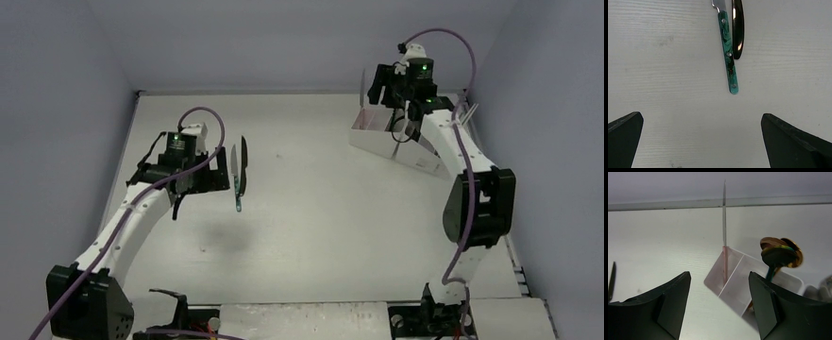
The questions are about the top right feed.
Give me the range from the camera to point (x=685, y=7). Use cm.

approx. 28 cm

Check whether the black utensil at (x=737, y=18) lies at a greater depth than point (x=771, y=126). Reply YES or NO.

YES

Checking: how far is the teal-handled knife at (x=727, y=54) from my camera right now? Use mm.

approx. 286 mm

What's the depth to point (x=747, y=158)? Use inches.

approx. 12 in

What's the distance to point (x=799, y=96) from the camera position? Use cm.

approx. 32 cm

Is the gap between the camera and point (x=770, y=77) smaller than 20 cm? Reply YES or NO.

NO

